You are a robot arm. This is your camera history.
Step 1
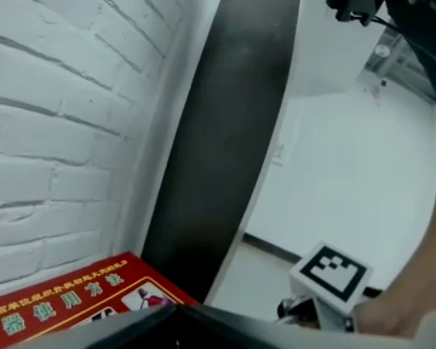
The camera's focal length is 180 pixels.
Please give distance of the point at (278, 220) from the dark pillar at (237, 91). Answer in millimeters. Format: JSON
{"result_mm": 805}
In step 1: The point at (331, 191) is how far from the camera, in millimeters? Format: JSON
{"result_mm": 1039}
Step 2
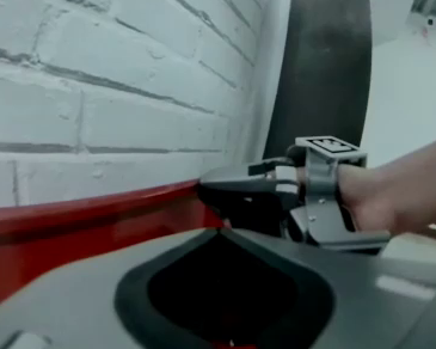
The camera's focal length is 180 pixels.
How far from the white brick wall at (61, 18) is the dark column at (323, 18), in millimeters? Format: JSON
{"result_mm": 520}
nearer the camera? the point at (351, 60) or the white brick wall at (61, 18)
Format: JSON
{"result": "white brick wall at (61, 18)"}
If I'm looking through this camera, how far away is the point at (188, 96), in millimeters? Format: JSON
{"result_mm": 221}
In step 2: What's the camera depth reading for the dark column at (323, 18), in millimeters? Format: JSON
{"result_mm": 306}
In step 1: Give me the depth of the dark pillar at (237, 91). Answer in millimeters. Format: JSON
{"result_mm": 413}
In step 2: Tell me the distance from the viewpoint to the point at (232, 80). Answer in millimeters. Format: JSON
{"result_mm": 286}
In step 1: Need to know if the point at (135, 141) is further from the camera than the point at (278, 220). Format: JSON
{"result": false}
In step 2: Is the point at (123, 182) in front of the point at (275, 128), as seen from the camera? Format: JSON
{"result": true}
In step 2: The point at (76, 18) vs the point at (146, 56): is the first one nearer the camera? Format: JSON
{"result": true}
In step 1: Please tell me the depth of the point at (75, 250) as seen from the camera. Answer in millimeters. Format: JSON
{"result_mm": 240}
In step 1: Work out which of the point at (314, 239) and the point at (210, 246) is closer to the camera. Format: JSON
{"result": "point at (210, 246)"}
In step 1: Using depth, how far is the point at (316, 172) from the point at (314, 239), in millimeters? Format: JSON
{"result_mm": 378}
